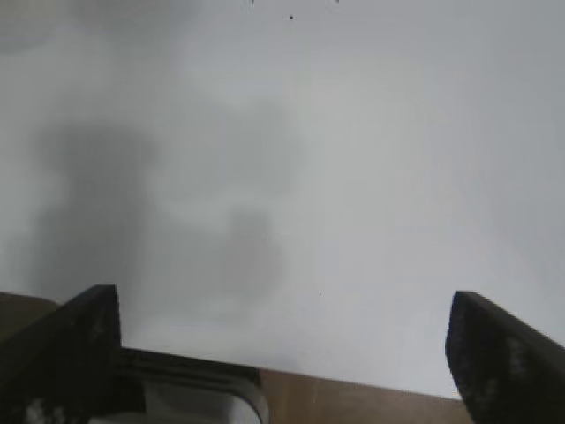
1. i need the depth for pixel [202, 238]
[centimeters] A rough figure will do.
Looks like 31 cm.
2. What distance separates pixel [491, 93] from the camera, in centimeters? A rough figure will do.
That's 32 cm.
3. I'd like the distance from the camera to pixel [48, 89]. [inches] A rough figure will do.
13 in from the camera.
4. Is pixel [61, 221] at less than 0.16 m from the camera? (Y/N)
N
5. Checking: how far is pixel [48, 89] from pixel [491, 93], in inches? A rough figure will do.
Close to 12 in.
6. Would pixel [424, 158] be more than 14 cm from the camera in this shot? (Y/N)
Y
